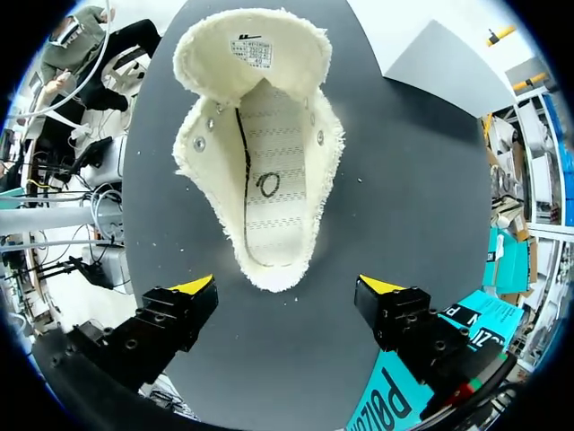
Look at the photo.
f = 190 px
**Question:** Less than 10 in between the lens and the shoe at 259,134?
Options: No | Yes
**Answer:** Yes

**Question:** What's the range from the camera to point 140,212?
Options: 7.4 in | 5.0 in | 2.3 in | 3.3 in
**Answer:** 7.4 in

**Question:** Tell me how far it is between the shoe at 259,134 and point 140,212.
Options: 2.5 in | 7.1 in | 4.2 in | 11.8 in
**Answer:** 7.1 in

